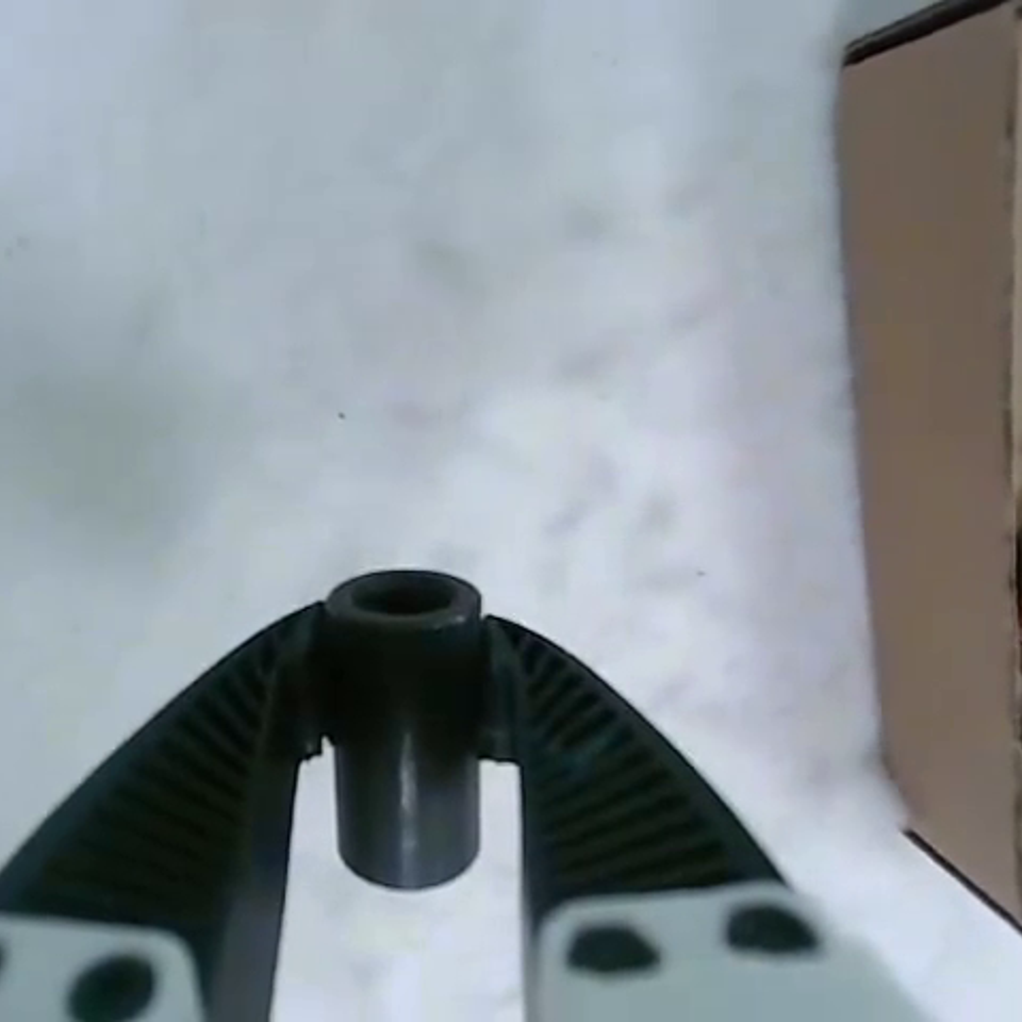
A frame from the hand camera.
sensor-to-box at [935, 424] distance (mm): 162
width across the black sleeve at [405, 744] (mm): 22
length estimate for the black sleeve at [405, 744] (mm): 42
